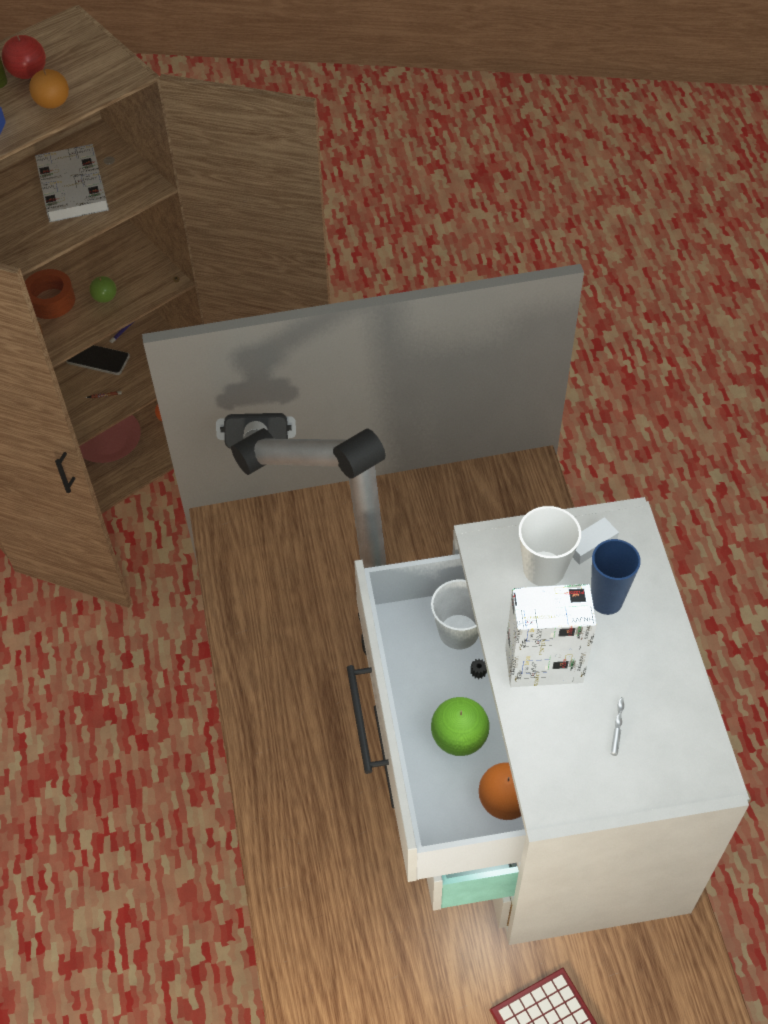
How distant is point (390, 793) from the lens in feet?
6.596

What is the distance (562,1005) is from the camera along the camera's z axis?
2.035 meters

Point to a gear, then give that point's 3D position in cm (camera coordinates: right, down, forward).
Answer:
(478, 668), at (14.0, 23.2, 201.6)

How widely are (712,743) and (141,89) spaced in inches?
70.05

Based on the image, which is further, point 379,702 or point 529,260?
point 529,260

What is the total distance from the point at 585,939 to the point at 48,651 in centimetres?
166.0

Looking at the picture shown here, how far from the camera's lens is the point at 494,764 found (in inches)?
76.80

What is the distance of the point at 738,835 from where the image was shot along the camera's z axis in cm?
299.8

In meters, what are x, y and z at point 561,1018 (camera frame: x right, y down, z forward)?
(0.264, 0.754, 2.025)

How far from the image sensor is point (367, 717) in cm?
232.5

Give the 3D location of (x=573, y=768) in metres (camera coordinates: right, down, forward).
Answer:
(0.251, 0.339, 1.798)

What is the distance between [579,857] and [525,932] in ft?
0.989

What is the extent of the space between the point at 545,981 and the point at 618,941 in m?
0.135

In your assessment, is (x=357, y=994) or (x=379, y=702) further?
(x=357, y=994)

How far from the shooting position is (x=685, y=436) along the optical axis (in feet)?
11.884

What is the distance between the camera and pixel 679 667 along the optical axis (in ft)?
6.167

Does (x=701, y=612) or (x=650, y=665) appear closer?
(x=650, y=665)

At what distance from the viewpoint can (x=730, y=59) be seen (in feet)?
14.288
